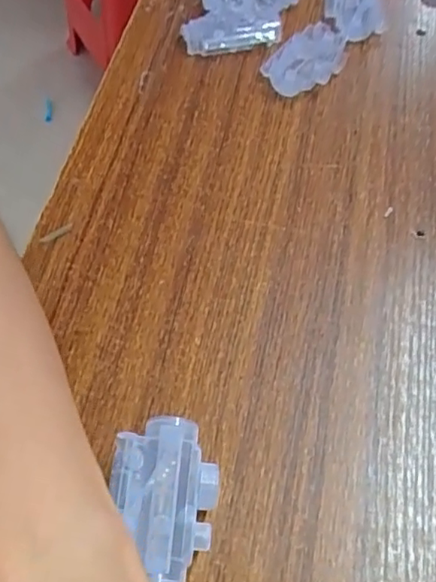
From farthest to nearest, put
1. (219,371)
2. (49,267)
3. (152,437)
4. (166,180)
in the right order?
(166,180) → (49,267) → (219,371) → (152,437)

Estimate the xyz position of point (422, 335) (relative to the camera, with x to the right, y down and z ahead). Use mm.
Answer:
(108, 24, 303)

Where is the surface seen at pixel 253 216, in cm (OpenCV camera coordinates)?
(2.1, -4.3, 34.4)

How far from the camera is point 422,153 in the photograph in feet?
1.22

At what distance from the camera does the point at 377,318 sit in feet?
1.00

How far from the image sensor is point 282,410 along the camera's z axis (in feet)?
0.92

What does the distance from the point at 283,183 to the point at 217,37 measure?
4.93 inches

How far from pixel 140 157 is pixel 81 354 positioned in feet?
0.45

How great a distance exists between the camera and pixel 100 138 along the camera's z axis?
0.38m

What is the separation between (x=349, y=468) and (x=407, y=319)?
0.09 metres

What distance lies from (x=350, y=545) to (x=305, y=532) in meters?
0.02

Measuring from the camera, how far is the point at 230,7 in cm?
45.4

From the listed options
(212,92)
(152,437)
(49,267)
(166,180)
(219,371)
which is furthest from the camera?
(212,92)

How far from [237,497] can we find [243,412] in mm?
42

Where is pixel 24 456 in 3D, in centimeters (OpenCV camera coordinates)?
(-6.0, 5.1, 17.5)

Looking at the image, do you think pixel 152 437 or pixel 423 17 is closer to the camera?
pixel 152 437

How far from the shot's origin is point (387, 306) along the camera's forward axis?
30.9 centimetres

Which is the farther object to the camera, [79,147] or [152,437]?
[79,147]

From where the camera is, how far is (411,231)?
33.8 cm

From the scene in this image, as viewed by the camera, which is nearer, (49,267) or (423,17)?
(49,267)

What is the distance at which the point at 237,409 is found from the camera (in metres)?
0.28

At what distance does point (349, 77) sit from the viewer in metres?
0.41

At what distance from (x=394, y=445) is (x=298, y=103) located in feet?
0.77
